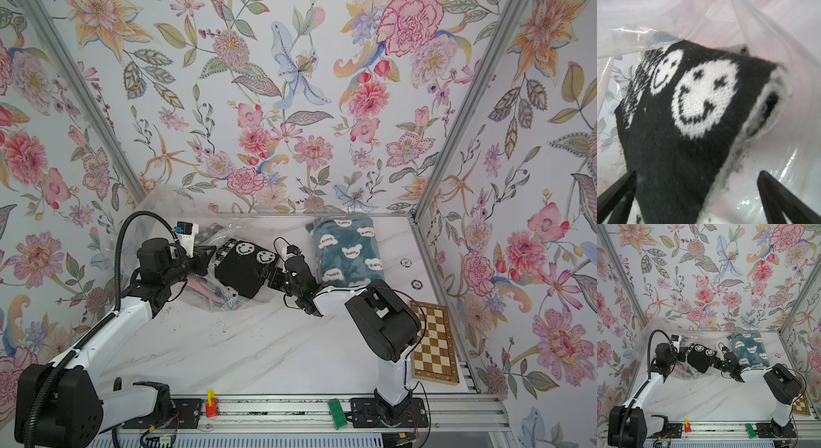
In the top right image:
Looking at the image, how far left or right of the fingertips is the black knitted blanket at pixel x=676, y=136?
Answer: 0.018 m to the left, more or less.
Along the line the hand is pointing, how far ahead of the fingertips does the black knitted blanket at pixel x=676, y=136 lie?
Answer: 0.023 m ahead.
